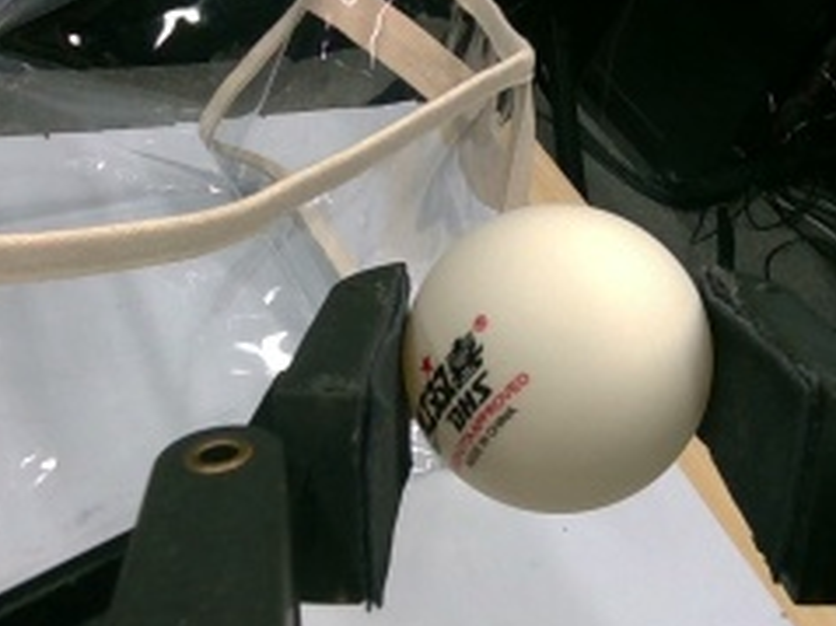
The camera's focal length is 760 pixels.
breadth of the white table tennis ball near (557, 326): 3.7 centimetres
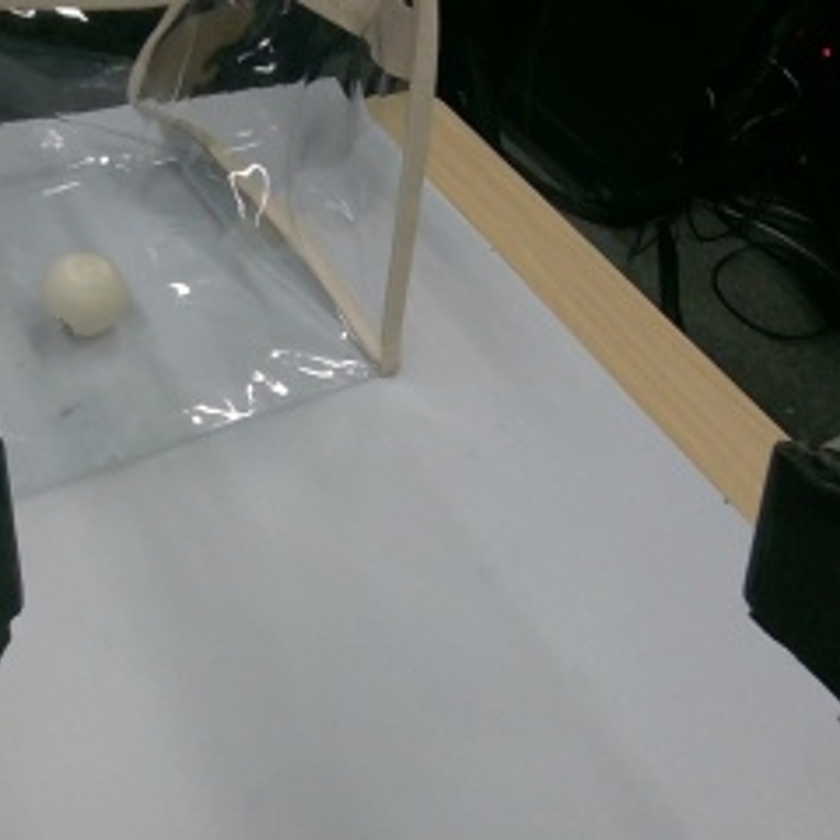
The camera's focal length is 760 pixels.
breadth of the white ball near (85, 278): 4.3 centimetres
